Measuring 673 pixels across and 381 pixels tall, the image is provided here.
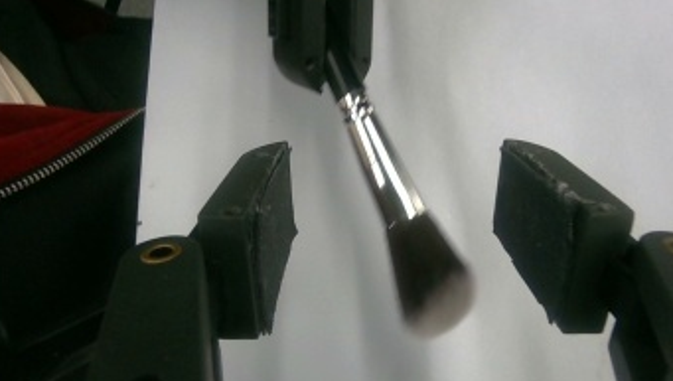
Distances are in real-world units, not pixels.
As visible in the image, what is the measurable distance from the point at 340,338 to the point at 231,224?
0.12 meters

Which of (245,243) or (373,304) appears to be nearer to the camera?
(245,243)

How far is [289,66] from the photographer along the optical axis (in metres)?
0.15

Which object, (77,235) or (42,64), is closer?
(77,235)

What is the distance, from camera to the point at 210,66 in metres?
0.24

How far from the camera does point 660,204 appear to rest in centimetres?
18.0

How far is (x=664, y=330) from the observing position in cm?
5.8

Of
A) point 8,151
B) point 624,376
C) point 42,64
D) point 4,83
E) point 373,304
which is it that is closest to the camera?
point 624,376

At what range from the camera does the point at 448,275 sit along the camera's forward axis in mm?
125

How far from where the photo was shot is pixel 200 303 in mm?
63

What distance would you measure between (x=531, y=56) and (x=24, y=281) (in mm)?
264

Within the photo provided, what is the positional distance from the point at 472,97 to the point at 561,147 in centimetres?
4.8

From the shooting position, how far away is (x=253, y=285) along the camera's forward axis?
3.06 inches

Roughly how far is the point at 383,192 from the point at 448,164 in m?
0.08

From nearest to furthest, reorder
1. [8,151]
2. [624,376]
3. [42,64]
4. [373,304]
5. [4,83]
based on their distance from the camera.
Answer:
[624,376] < [373,304] < [8,151] < [4,83] < [42,64]

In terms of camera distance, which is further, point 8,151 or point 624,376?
point 8,151

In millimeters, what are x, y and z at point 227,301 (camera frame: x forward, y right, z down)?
(79, -19, 20)

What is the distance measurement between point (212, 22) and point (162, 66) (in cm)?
3.8

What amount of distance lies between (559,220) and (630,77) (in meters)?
0.17

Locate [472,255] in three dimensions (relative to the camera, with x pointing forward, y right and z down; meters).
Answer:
(0.186, 0.060, 0.029)

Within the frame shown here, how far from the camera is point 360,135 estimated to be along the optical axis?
0.459ft

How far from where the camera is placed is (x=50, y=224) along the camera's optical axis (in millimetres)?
213

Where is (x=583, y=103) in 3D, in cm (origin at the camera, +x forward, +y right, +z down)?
(20.0, 12.0, -4.2)
